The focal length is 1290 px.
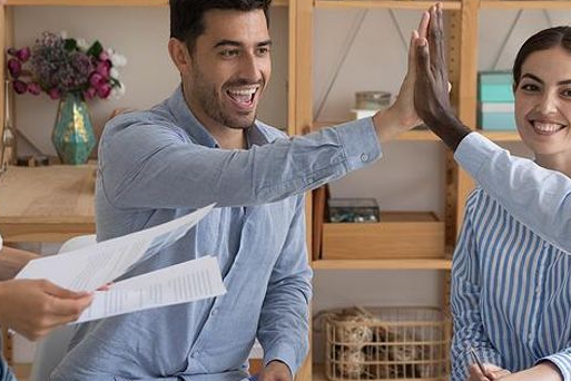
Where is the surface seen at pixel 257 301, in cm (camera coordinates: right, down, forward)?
(-5, 21, 238)

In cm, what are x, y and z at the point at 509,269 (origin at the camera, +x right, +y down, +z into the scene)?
(40, 14, 228)

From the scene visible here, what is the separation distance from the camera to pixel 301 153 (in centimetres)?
202

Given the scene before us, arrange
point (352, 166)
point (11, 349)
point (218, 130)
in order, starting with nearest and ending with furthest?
point (352, 166) < point (218, 130) < point (11, 349)

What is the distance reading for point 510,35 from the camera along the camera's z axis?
4.05 m

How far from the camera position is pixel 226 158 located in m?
2.10

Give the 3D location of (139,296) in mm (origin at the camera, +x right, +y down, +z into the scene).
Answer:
(-178, 130, 1580)

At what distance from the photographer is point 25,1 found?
3.74m

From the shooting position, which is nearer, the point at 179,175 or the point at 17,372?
the point at 179,175

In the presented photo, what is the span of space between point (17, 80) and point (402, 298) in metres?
1.40

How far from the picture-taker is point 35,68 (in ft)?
12.6

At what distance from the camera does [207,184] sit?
211 cm

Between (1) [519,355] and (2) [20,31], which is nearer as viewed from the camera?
(1) [519,355]

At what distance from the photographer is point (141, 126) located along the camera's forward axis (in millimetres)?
2273

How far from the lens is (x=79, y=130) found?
3.87 metres

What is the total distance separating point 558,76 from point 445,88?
15.1 inches

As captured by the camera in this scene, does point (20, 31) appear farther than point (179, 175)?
Yes

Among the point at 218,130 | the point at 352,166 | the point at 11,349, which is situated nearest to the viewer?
the point at 352,166

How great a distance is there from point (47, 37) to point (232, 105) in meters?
1.68

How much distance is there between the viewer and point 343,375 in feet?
12.9

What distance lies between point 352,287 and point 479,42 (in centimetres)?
89

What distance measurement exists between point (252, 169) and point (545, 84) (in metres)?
0.63

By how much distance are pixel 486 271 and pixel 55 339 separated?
852mm
